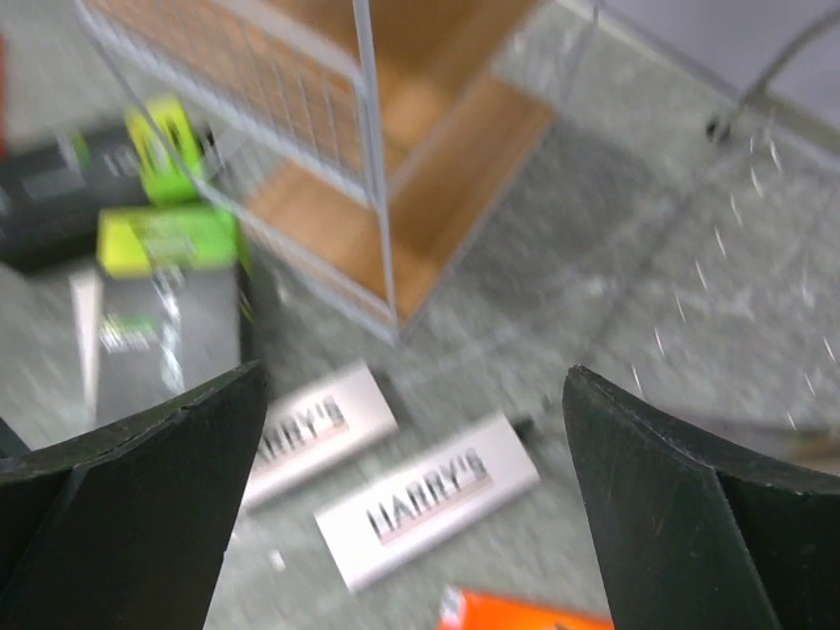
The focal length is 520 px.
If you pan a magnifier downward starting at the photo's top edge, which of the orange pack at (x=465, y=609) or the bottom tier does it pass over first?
the bottom tier

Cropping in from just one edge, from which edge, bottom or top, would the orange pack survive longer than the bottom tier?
top

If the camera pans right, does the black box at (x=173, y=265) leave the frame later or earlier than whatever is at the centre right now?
earlier

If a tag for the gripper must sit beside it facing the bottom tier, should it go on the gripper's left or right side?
right

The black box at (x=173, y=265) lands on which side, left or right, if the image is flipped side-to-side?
right

